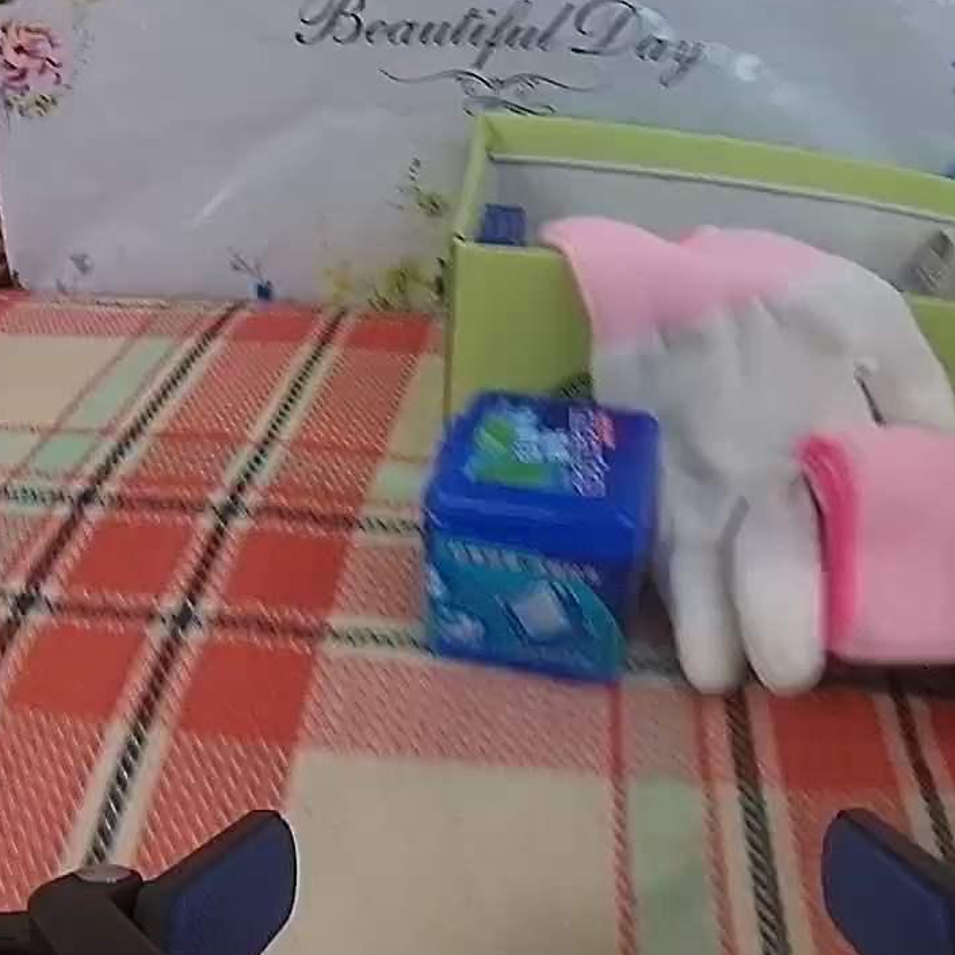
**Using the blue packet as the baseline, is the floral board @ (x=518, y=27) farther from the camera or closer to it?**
Farther.

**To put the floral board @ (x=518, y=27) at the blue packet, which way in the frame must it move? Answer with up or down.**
Down.

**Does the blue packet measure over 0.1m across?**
Nope.

